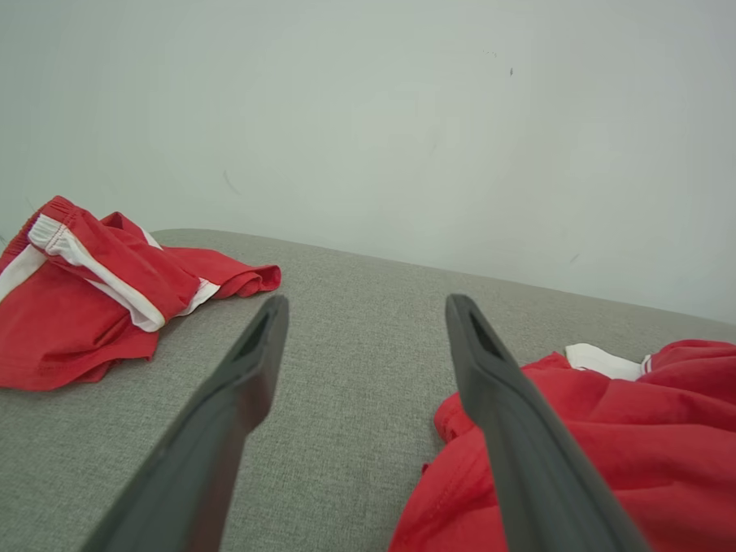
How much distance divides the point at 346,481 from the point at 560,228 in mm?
520

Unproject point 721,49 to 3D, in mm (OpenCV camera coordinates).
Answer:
(449, -287, 487)

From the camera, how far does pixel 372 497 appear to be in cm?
19.8

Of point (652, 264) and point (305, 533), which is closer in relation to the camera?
point (305, 533)

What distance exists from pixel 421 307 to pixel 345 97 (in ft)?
1.111

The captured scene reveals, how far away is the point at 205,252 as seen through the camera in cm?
36.1

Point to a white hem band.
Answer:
(605, 362)

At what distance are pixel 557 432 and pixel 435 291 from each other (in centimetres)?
33.1

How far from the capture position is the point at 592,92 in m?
0.519

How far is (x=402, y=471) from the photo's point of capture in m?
0.212

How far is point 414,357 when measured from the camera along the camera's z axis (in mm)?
292

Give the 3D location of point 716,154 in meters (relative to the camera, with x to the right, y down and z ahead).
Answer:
(0.477, -0.167, 0.538)

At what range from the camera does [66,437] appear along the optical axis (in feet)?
0.666

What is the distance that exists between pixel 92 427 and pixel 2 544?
6.1 centimetres

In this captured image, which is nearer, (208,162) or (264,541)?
(264,541)

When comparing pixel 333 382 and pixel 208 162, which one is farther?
pixel 208 162

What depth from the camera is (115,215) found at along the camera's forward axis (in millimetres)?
317

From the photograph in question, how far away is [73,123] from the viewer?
580mm
